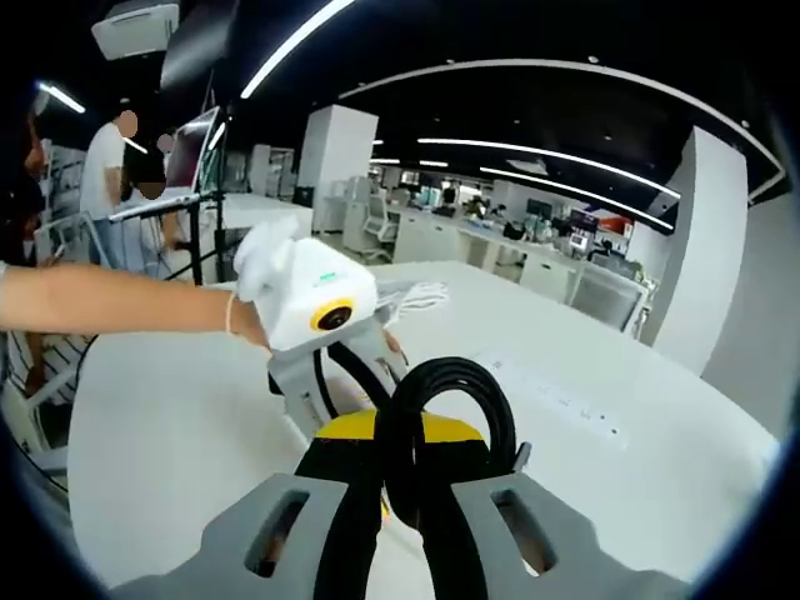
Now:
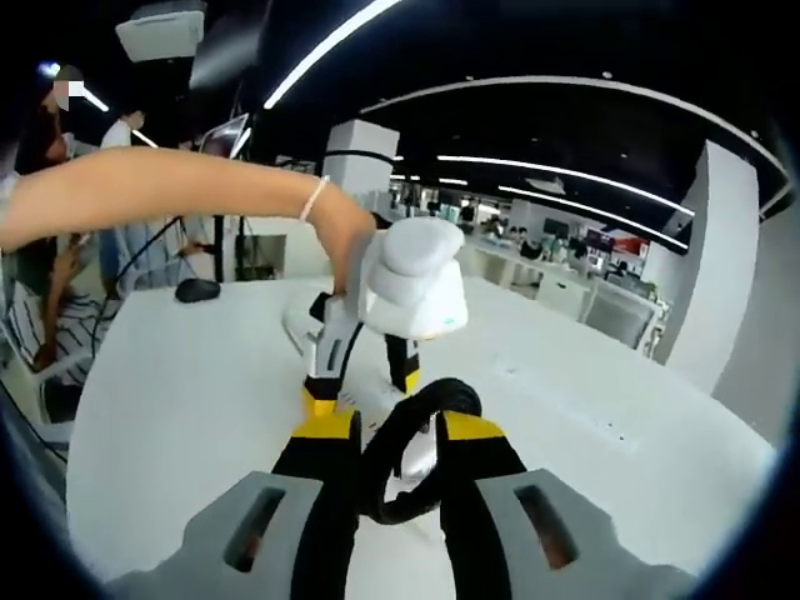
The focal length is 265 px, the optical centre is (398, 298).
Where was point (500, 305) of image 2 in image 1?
[484, 291]
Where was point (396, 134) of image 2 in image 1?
[376, 118]
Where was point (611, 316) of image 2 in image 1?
[598, 297]
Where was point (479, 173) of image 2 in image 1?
[460, 155]
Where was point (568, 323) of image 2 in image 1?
[555, 308]
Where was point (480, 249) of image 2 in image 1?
[462, 230]
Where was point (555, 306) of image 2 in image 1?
[541, 291]
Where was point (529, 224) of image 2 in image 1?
[511, 204]
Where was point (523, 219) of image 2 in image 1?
[504, 199]
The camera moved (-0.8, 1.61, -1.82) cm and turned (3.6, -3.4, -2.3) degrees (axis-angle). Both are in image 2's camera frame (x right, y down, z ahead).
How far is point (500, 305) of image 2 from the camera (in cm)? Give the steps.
Match in image 1: (484, 291)
Lens distortion: small
With the camera's turn undone = (484, 291) rotated by (-3.6, 3.4, 2.3) degrees = (502, 312)
Shift in y = 312 - 305 = 7 px, too small to triangulate
Depth by eye: about 74.3 cm
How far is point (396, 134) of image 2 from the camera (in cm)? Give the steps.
Match in image 1: (376, 118)
Lens distortion: too large to triangulate
Depth by eye: about 440.3 cm
